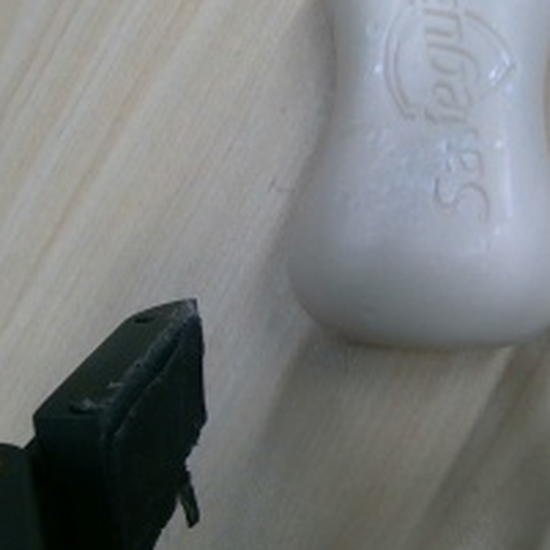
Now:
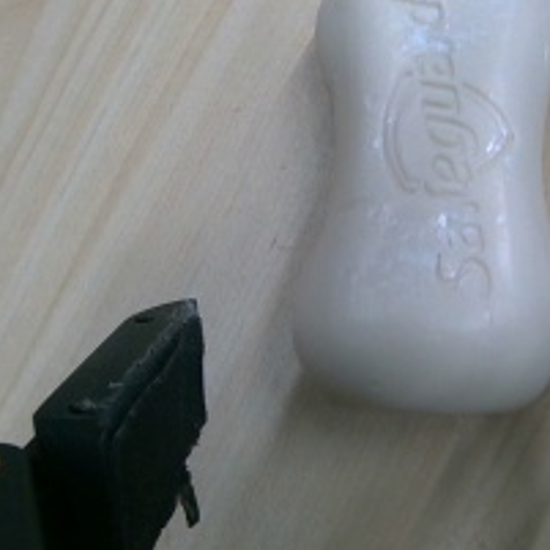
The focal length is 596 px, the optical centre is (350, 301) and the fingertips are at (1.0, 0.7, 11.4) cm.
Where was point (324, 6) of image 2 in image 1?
out of view
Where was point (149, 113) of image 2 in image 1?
[149, 55]
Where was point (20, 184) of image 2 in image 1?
[18, 124]
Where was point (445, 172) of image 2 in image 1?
[445, 99]
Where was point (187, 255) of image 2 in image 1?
[184, 196]
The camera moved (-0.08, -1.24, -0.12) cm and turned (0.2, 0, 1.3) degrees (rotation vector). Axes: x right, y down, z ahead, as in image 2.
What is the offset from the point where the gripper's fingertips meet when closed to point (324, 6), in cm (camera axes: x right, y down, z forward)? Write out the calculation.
In image 1: out of view, so can't triangulate
Estimated depth ≈ 11.9 cm
Right of the camera = (x - centre x) · depth / focal length = (324 - 350) · 11.9 / 596 = -0.5 cm
Down from the camera = (y - centre y) · depth / focal length = (6 - 301) · 11.9 / 596 = -5.9 cm
From the fingertips = (right, down, depth) - fingertips = (-0.5, -5.9, 11.9) - (1.0, 0.7, 11.4) = (-1.5, -6.6, 0.5) cm
Would the fingertips close on that exact spot? no
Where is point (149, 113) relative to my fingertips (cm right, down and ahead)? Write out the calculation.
In image 1: (149, 55)
Lens distortion: small
Without the rotation = (149, 55) rotated by (-0.2, 0, -1.3) degrees = (144, 62)
Shift in y = 62 - 113 = -51 px
Pixels from centre = 62 - 301 = -239 px
Depth = (focal length · move down - pixels from centre · move ahead) / shift = (596 · (-1.24) - (-239) · (-0.12)) / (-51) = (-739.04 - 28.68) / (-51) = -767.72 / (-51) = 15.1 cm
Right of the camera = (x - centre x) · depth / focal length = (149 - 350) · 15.1 / 596 = -5.1 cm
Down from the camera = (y - centre y) · depth / focal length = (113 - 301) · 15.1 / 596 = -4.8 cm
From the fingertips = (right, down, depth) - fingertips = (-5.1, -4.8, 15.1) - (1.0, 0.7, 11.4) = (-6.1, -5.5, 3.7) cm
Would the fingertips close on that exact spot? no
